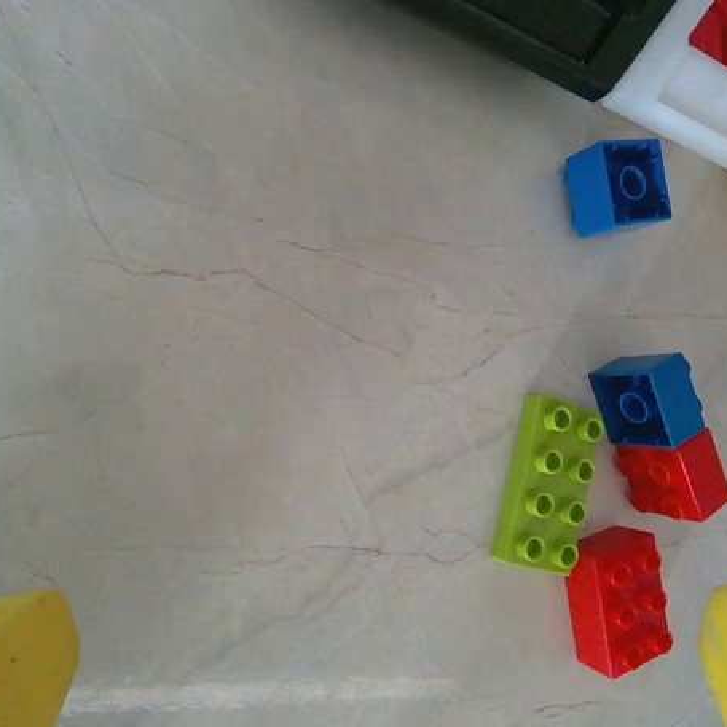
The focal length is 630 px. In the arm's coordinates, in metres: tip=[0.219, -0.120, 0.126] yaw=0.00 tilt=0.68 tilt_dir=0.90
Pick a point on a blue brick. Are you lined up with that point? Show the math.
Blue brick: pixel (616, 179)
Spot straight below the gripper: (221, 521)
Offset right in the picture ≈ 0.140 m
Offset up in the picture ≈ 0.121 m
Picture right, in the arm's axes = (cos(yaw), sin(yaw)) = (cos(0.00), sin(0.00)) = (1.000, 0.000)
Picture up, in the arm's axes = (-sin(yaw), cos(yaw)) = (0.000, 1.000)
Move = offset right × picture right + offset up × picture up = 0.140 × (1.000, 0.000) + 0.121 × (0.000, 1.000) = (0.140, 0.121) m
Target = tip + move = (0.219, -0.120) + (0.140, 0.121) = (0.359, 0.001) m
Length of the move = √(0.140² + 0.121²) = 0.185 m
Lined up (within 0.02 m)? 0.185 ≥ 0.02, so no
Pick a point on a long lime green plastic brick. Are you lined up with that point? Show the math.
Long lime green plastic brick: pixel (552, 474)
Spot straight below the gripper: (221, 521)
Offset right in the picture ≈ 0.115 m
Offset up in the picture ≈ 0.010 m
Picture right, in the arm's axes = (cos(yaw), sin(yaw)) = (cos(0.00), sin(0.00)) = (1.000, 0.000)
Picture up, in the arm's axes = (-sin(yaw), cos(yaw)) = (0.000, 1.000)
Move = offset right × picture right + offset up × picture up = 0.115 × (1.000, 0.000) + 0.010 × (0.000, 1.000) = (0.115, 0.010) m
Target = tip + move = (0.219, -0.120) + (0.115, 0.010) = (0.334, -0.110) m
Length of the move = √(0.115² + 0.010²) = 0.115 m
Lined up (within 0.02 m)? 0.115 ≥ 0.02, so no
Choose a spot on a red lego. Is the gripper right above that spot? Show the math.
Red lego: pixel (616, 589)
Spot straight below the gripper: (221, 521)
Offset right in the picture ≈ 0.141 m
Offset up in the picture ≈ -0.033 m
Picture right, in the arm's axes = (cos(yaw), sin(yaw)) = (cos(0.00), sin(0.00)) = (1.000, 0.000)
Picture up, in the arm's axes = (-sin(yaw), cos(yaw)) = (0.000, 1.000)
Move = offset right × picture right + offset up × picture up = 0.141 × (1.000, 0.000) + (-0.033) × (0.000, 1.000) = (0.141, -0.033) m
Target = tip + move = (0.219, -0.120) + (0.141, -0.033) = (0.360, -0.153) m
Length of the move = √(0.141² + (-0.033)²) = 0.145 m
Lined up (within 0.02 m)? 0.145 ≥ 0.02, so no
